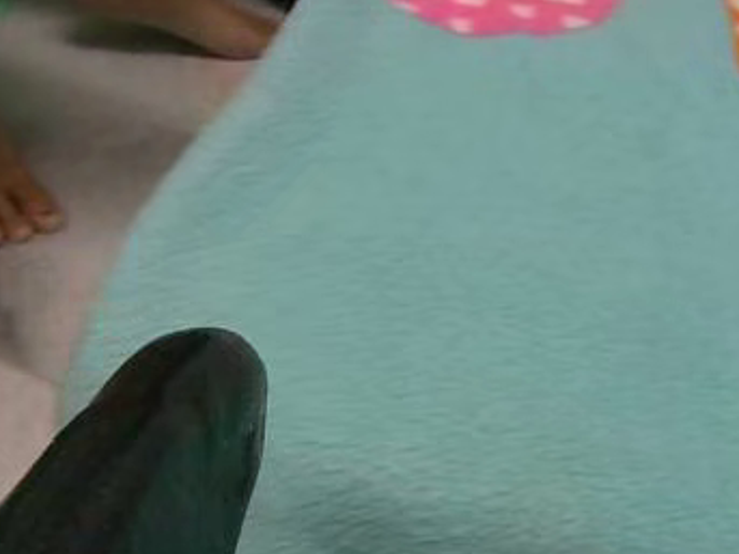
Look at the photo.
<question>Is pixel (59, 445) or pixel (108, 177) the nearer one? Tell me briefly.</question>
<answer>pixel (59, 445)</answer>
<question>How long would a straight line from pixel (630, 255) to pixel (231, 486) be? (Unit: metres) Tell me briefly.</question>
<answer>Close to 0.182 m.</answer>
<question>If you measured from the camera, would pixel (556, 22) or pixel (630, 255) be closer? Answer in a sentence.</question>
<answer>The nearer one is pixel (630, 255).</answer>
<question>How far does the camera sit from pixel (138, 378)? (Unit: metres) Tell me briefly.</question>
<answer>Looks like 0.086 m.</answer>
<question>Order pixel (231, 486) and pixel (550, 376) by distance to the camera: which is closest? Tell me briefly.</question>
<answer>Pixel (231, 486), I think.</answer>
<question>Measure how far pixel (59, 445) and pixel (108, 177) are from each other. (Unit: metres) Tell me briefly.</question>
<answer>Best guess: 0.847 m.</answer>
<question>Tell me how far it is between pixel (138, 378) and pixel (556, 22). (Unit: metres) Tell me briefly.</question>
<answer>About 0.287 m apart.</answer>
